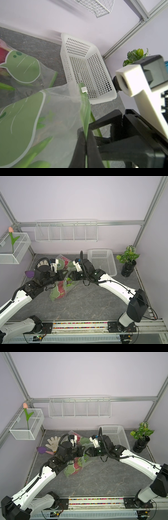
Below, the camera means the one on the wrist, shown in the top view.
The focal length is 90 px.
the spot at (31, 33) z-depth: 486 millimetres
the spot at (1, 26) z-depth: 402 millimetres
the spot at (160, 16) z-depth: 614 millimetres
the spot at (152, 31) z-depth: 641 millimetres
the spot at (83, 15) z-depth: 510 millimetres
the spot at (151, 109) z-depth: 102 millimetres
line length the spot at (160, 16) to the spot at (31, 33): 799 millimetres
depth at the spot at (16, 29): 443 millimetres
